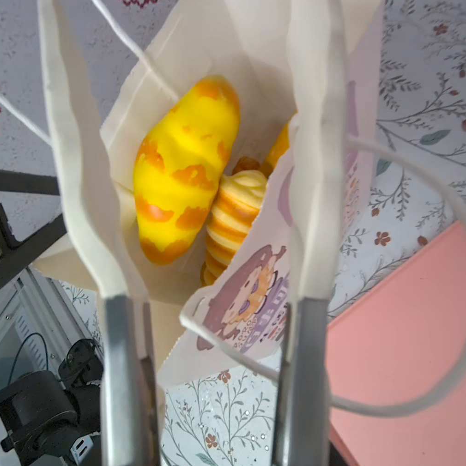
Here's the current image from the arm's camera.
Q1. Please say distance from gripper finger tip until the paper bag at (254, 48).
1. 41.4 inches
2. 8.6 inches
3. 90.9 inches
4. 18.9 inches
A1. 2. 8.6 inches

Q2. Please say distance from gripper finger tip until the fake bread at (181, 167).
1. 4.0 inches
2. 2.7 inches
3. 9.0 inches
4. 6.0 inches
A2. 4. 6.0 inches

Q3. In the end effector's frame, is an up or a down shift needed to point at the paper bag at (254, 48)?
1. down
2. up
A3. 2. up

